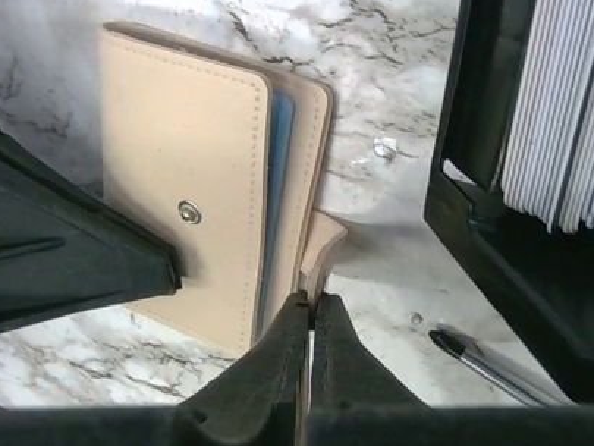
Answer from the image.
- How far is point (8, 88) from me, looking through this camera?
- 10 inches
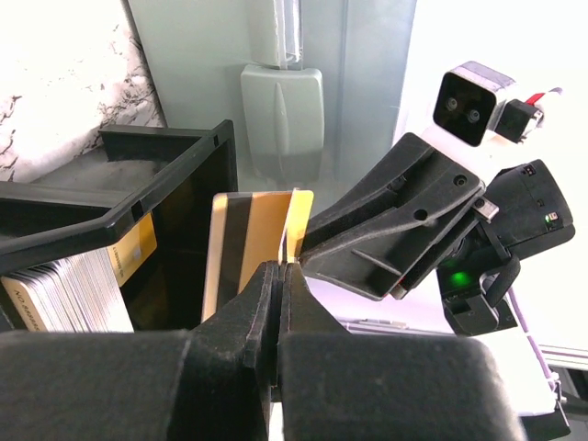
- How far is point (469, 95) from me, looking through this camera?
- 9 inches
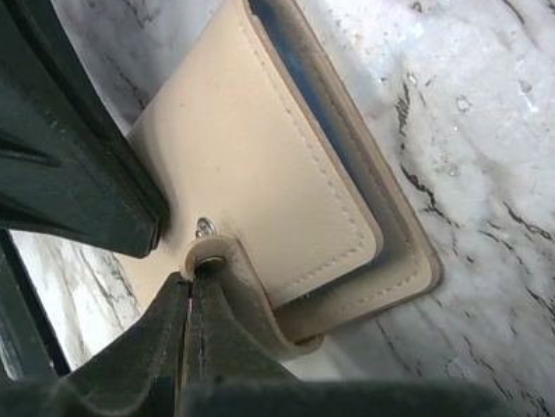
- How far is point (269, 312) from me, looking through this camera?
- 5 inches
